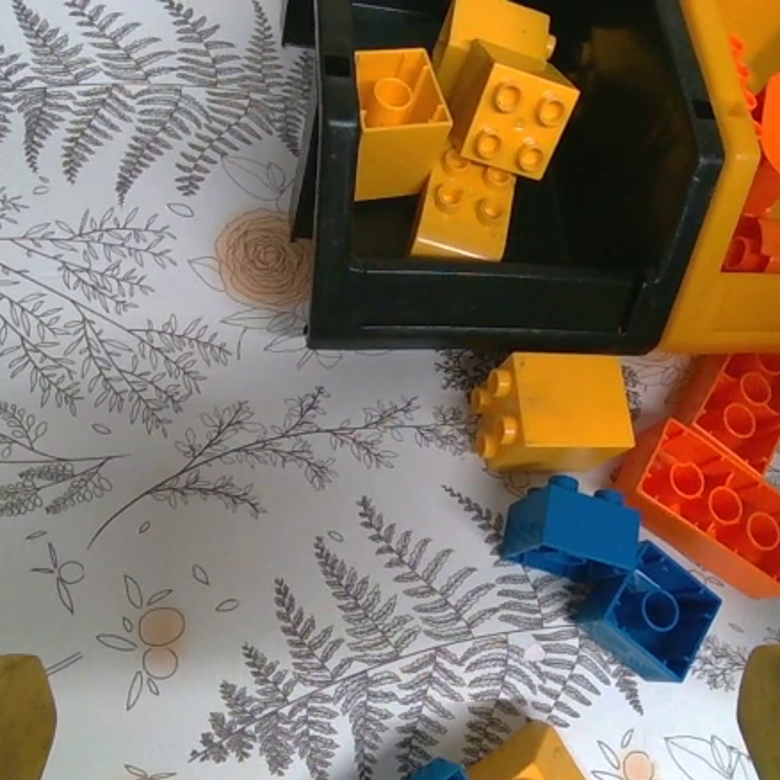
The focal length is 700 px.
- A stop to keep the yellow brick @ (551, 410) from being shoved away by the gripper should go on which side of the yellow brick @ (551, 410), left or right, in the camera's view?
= right
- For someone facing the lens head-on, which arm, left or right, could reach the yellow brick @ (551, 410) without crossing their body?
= left
